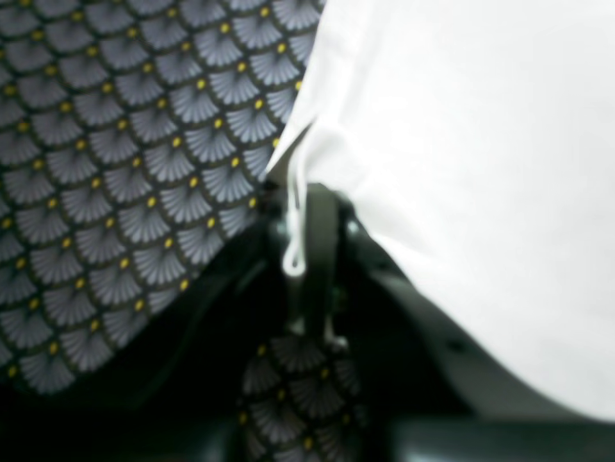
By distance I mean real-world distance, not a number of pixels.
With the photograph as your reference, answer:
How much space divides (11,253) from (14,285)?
0.020 m

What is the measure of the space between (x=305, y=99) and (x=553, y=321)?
0.651 feet

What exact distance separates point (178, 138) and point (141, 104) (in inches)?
1.33

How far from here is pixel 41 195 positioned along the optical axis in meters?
0.214

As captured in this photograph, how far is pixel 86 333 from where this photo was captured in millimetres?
204

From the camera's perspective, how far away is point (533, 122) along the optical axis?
214 mm

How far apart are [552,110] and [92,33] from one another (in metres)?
0.299

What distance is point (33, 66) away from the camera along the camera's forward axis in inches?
8.91

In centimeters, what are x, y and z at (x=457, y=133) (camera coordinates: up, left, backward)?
(6.0, -9.2, -21.5)

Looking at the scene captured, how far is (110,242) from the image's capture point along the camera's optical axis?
21.0cm

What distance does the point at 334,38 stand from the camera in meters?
0.224

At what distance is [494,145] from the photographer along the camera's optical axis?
0.700ft

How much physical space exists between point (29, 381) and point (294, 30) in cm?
27.0

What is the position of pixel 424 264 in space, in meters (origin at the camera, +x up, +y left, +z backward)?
(-0.020, -0.069, -0.206)

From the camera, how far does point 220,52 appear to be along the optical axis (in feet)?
0.739

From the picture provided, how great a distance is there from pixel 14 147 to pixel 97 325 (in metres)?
0.127

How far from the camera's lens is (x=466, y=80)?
0.219 meters

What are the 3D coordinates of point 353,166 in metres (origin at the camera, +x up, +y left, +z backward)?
(0.038, -0.027, -0.207)
